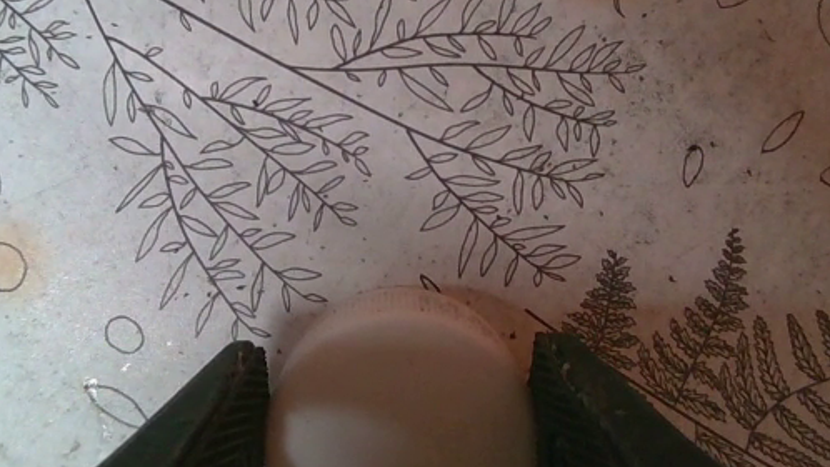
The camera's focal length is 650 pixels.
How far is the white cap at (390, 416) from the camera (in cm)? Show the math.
Real size ~ 3.5 cm
Opposite edges: (270, 416), (530, 416)
Size in the image = 530 - 270 = 260 px
Distance from the camera = focal length * real size / size in the image = 650 * 3.5 / 260 = 8.8 cm
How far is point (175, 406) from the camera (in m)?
0.071
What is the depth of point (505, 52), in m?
0.101
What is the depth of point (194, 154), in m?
0.101
